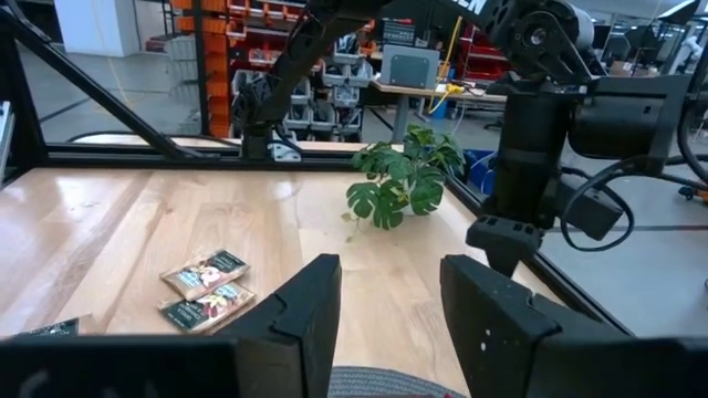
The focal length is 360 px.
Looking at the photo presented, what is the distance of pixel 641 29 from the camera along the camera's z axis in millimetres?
4296

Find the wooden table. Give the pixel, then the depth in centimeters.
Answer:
[100, 231], 45.0 centimeters

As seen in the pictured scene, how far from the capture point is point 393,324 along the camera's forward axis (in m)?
0.365

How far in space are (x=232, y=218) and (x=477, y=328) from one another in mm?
481

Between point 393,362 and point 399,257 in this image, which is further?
point 399,257

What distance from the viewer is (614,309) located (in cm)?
173.2

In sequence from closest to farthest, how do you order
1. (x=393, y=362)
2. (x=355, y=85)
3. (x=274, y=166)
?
(x=393, y=362), (x=274, y=166), (x=355, y=85)

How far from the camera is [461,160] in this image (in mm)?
542

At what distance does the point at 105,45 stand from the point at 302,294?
537.8 cm

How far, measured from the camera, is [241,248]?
455 millimetres

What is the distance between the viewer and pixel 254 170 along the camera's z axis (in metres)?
0.672

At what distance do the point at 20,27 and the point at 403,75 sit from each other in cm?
196.2

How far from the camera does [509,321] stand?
0.066 meters

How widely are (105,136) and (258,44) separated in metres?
1.949

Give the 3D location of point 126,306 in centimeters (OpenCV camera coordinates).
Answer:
(-22.5, 10.5, 34.7)

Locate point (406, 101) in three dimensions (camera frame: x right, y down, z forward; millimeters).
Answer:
(357, -701, 2532)

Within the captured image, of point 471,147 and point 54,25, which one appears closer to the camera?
point 471,147

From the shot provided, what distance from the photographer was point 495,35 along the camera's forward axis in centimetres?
31.4
